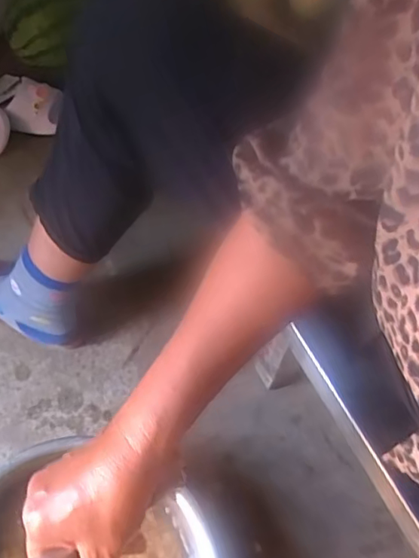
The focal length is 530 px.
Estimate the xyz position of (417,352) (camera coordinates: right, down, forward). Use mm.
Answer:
(114, 40, 312)

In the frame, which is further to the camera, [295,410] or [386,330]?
[295,410]

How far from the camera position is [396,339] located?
13.16 inches

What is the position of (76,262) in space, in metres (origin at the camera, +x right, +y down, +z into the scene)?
(-0.157, -0.020, 0.602)

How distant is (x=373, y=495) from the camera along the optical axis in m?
0.68

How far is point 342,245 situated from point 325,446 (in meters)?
0.43

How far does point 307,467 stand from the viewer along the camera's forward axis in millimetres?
692

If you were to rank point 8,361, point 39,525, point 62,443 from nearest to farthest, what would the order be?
1. point 39,525
2. point 62,443
3. point 8,361

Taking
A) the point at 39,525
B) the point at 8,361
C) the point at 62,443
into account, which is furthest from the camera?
the point at 8,361

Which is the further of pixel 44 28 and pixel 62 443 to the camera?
pixel 44 28

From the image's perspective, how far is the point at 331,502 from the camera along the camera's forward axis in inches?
26.54

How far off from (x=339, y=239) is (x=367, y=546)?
1.539 ft

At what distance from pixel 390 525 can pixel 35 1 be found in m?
0.94

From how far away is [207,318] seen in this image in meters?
0.36

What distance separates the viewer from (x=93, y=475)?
33.3 centimetres

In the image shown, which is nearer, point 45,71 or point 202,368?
point 202,368

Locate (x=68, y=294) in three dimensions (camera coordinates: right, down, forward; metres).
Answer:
(-0.181, 0.019, 0.655)

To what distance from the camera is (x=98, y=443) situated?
353 mm

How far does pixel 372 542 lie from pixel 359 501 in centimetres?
4.3

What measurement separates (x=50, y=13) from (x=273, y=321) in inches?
30.85

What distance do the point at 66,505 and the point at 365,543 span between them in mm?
453

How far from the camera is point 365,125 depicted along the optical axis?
305 mm

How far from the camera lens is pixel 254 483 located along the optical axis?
680 mm
